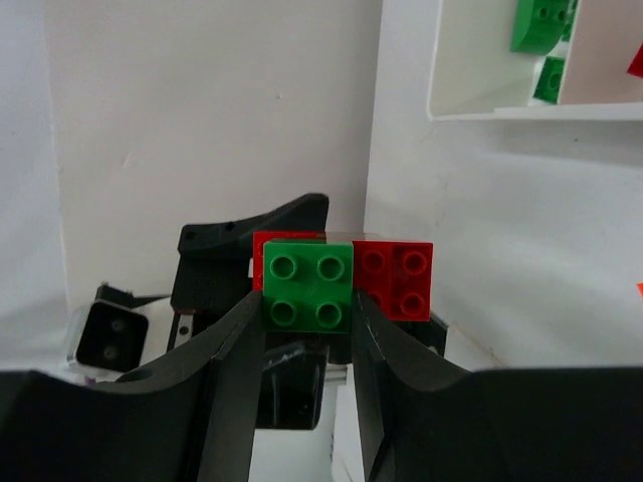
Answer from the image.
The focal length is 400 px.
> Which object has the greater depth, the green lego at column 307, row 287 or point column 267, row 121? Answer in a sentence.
Ranking the green lego at column 307, row 287 and point column 267, row 121 by depth, the farther comes out as point column 267, row 121.
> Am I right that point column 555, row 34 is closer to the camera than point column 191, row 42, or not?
Yep
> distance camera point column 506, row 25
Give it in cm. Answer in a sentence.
The estimated depth of point column 506, row 25 from the camera is 31.7 centimeters.
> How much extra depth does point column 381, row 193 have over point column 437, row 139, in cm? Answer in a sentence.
From the viewpoint, point column 381, row 193 is farther than point column 437, row 139 by approximately 18.2 centimeters.
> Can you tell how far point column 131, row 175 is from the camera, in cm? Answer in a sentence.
Seen from the camera, point column 131, row 175 lies at a depth of 70.2 centimeters.
